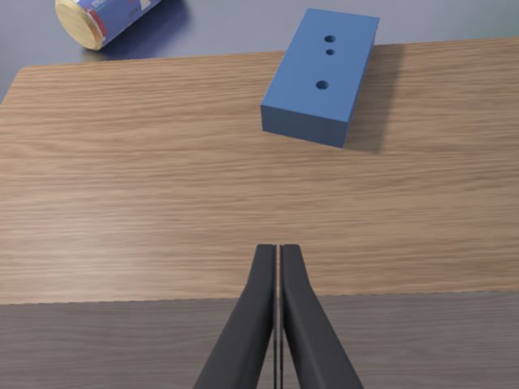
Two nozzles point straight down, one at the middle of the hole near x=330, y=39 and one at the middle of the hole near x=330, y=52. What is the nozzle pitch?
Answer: About 0.017 m.
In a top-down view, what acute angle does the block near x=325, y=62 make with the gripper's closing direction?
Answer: About 72°.
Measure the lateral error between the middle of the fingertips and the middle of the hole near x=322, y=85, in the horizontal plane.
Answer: About 0.179 m.
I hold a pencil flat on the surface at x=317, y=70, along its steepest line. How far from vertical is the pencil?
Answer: About 90°.
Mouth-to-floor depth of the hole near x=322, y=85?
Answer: About 0.007 m.
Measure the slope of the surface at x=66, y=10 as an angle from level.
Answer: About 89°.
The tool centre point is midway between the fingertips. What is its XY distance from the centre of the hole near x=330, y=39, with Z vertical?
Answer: About 0.236 m.
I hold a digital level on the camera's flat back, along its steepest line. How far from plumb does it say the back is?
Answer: About 57°.
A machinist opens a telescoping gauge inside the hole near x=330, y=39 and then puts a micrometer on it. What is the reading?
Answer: About 0.010 m.
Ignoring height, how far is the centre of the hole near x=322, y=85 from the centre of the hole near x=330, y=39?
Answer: About 0.057 m.
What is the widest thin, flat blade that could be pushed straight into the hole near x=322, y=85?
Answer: About 0.010 m.
